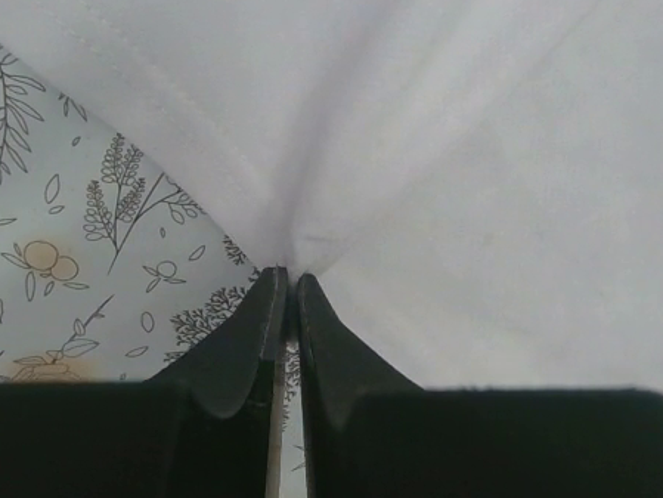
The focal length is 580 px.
Pixel x=595, y=319 appears at a camera distance of 20 centimetres.
Pixel x=192, y=55 appears at a camera distance of 14 centimetres.
Pixel x=86, y=222 appears at a camera distance of 16 centimetres.
Pixel x=483, y=65 appears at a camera distance of 15 centimetres.
Pixel x=58, y=256 appears at a camera distance of 17 centimetres.
Pixel x=378, y=296 appears at a camera distance of 19 centimetres.
In this image, the depth of pixel x=173, y=216 is roughly 16 centimetres.
